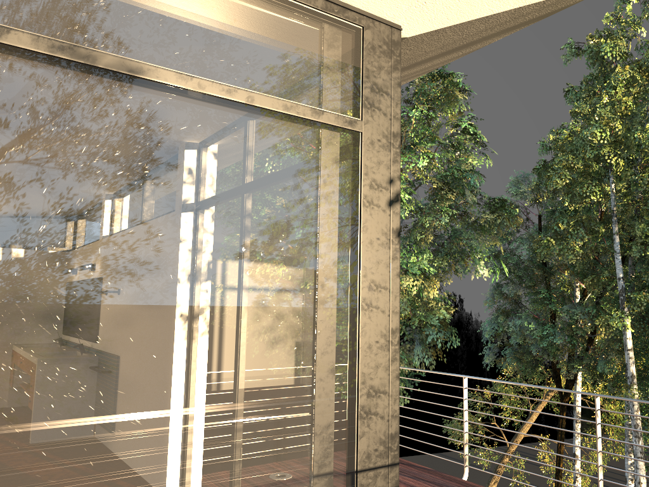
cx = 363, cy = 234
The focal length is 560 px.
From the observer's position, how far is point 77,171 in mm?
1600

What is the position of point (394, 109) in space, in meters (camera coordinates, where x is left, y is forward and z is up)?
(-0.13, 2.35, 0.53)

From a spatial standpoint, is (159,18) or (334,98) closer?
(159,18)

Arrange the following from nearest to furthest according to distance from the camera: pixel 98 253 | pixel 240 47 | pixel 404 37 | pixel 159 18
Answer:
1. pixel 98 253
2. pixel 159 18
3. pixel 240 47
4. pixel 404 37

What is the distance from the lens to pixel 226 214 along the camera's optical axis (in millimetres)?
1863

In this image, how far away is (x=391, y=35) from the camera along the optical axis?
7.82 ft

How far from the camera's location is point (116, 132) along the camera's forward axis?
5.49 ft

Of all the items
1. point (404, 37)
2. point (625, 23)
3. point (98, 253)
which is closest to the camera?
point (98, 253)

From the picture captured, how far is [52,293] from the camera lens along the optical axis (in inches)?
60.4

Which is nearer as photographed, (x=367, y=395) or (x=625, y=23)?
(x=367, y=395)

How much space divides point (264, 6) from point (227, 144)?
0.55 m

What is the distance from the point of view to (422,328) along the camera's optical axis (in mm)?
9021

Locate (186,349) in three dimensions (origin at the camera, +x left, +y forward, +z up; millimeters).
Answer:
(552, 1740, -354)

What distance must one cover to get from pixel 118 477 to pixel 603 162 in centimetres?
1374

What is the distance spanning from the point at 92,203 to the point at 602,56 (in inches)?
606

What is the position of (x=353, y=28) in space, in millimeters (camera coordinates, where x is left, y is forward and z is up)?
(41, 2270, 838)

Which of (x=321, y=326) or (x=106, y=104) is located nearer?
(x=106, y=104)

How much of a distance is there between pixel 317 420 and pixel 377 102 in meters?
1.26

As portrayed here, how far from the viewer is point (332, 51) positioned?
219cm

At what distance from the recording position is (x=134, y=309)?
1.66 meters

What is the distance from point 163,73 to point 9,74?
0.42 meters

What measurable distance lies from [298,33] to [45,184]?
105cm

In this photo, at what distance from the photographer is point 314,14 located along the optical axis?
2160 mm
